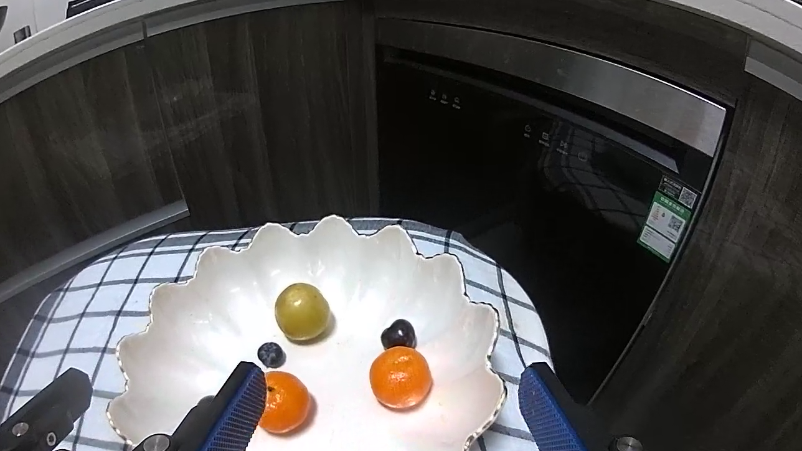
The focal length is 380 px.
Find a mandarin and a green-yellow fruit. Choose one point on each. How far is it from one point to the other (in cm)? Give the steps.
Mandarin: pixel (398, 374), depth ~ 26.2 cm
Green-yellow fruit: pixel (301, 306), depth ~ 31.0 cm
Offset across the image ~ 9.0 cm
Depth offset = 31.0 - 26.2 = 4.8 cm
Total distance = sqrt(offset across the image**2 + depth offset**2) = sqrt(9.0**2 + 4.8**2) = 10.2 cm
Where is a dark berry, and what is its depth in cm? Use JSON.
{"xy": [398, 334], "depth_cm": 30.5}
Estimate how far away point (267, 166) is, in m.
0.712
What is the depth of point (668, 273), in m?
0.338
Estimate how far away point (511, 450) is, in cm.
24.4
